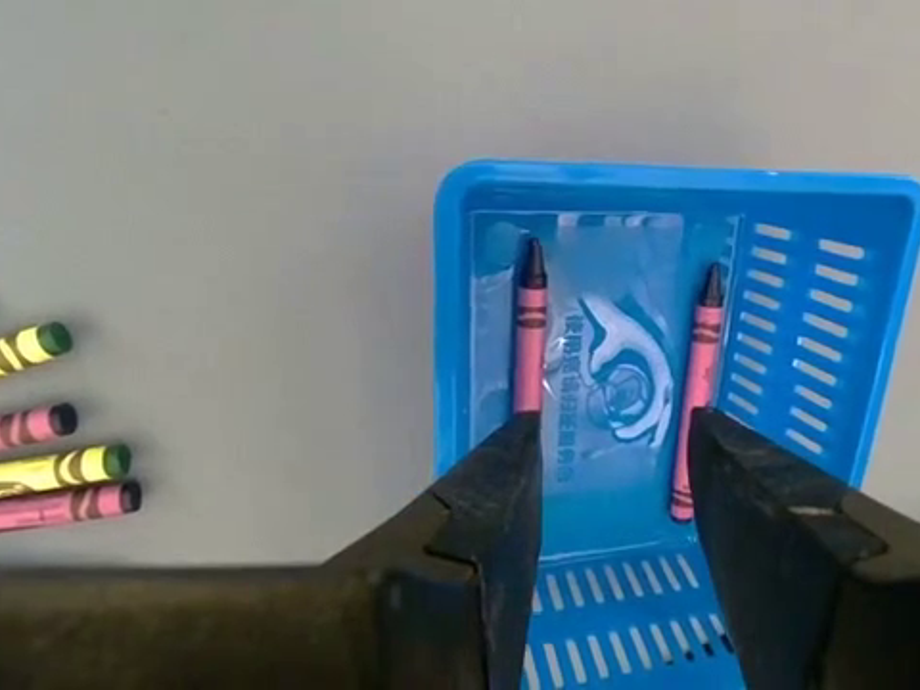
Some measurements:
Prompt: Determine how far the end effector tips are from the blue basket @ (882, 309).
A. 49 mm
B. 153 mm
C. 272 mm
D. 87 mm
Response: D.

